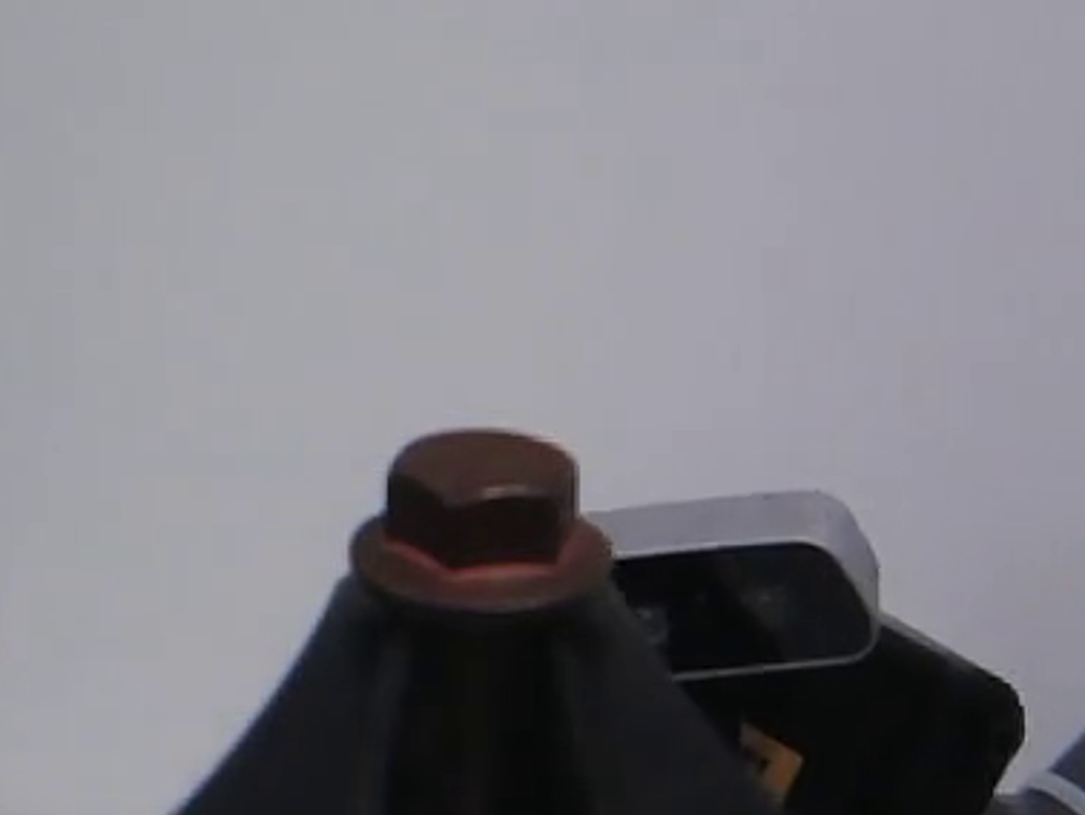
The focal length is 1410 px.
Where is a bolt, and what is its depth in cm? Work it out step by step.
Pixel: (477, 497)
Edges: (386, 500), (575, 500)
Size in pixels = 575 - 386 = 189 px
True size ~ 1.4 cm
Depth = focal length * true size / size in pixels = 1410 * 1.4 / 189 = 10.4 cm
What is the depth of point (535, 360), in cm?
66.2
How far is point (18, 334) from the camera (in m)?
0.714
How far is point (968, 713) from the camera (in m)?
0.277
